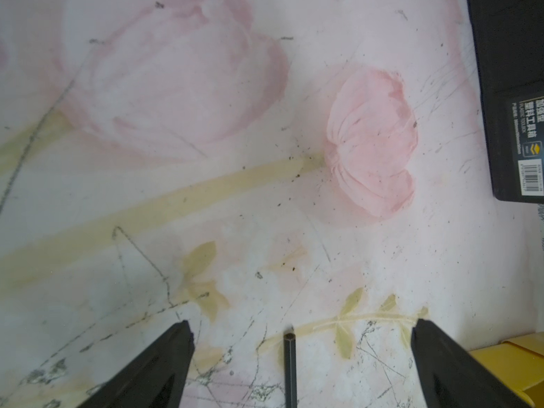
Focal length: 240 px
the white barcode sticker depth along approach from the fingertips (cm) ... 18.8
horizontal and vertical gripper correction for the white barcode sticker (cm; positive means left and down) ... [-25.4, -0.2]
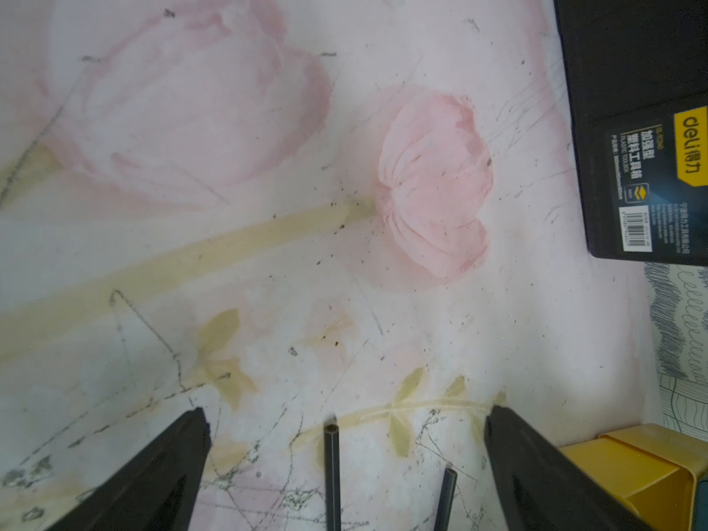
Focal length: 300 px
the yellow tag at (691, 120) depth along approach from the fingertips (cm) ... 17.1
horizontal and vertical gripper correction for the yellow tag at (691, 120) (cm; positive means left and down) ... [-24.8, -7.4]
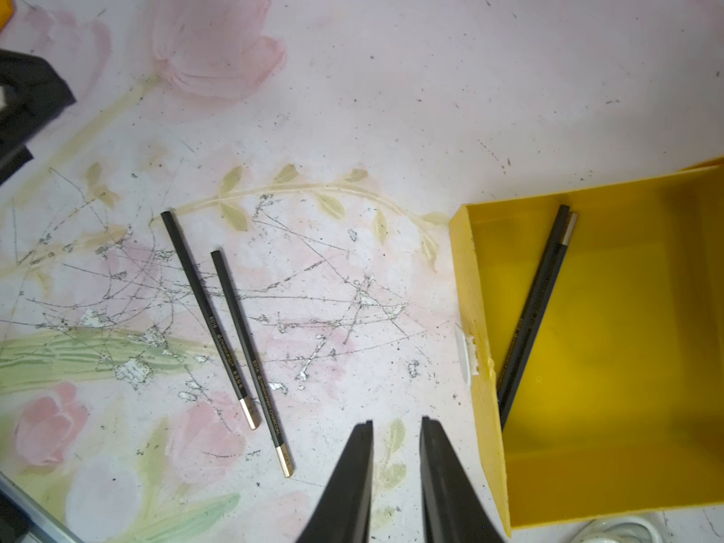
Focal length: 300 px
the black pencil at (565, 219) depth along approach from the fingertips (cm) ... 16.0
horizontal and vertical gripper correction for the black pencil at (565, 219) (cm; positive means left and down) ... [-12.9, -1.4]
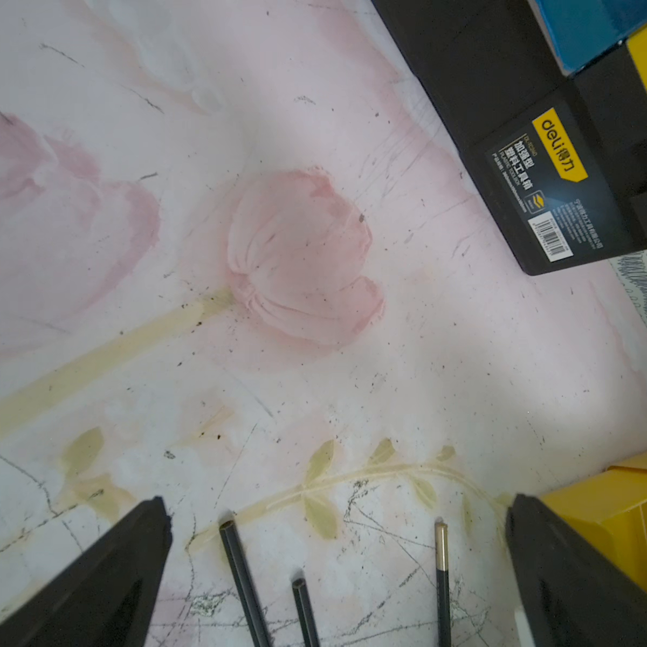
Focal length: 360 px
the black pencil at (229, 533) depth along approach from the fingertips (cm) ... 4.8
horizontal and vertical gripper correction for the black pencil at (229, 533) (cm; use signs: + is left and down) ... [5.2, 7.7]
